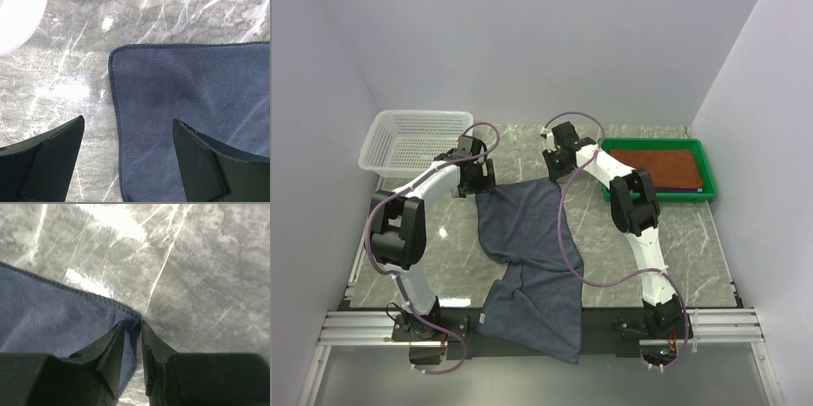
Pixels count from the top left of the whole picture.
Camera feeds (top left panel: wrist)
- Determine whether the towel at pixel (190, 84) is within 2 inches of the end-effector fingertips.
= No
